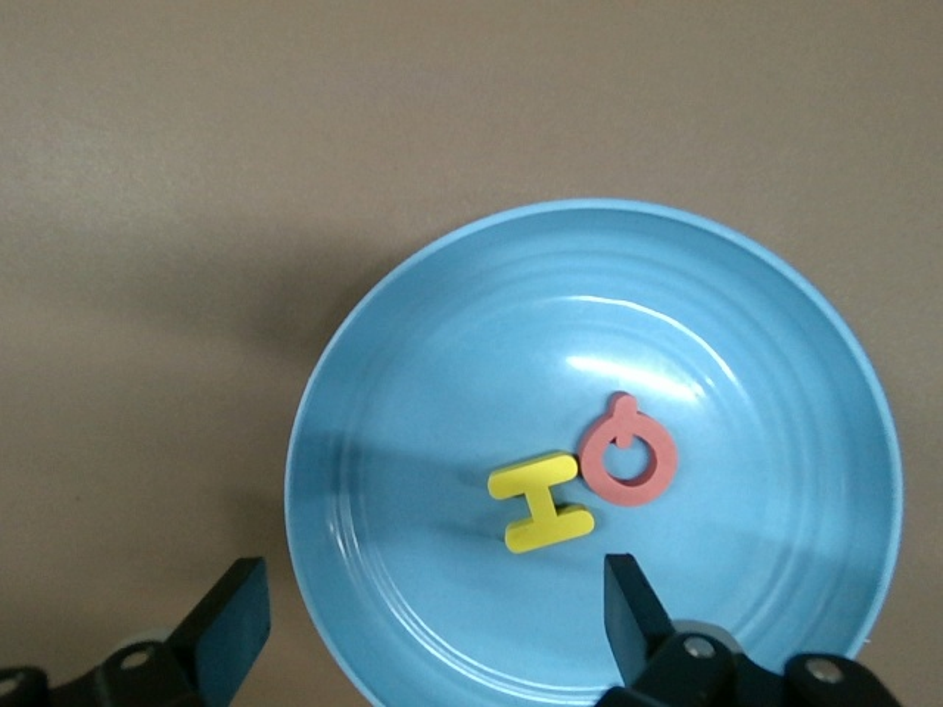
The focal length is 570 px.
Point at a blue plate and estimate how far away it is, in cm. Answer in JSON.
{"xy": [766, 354], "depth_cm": 19.2}
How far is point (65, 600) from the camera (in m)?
0.220
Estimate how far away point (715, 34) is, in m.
0.193
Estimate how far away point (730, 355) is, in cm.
19.6
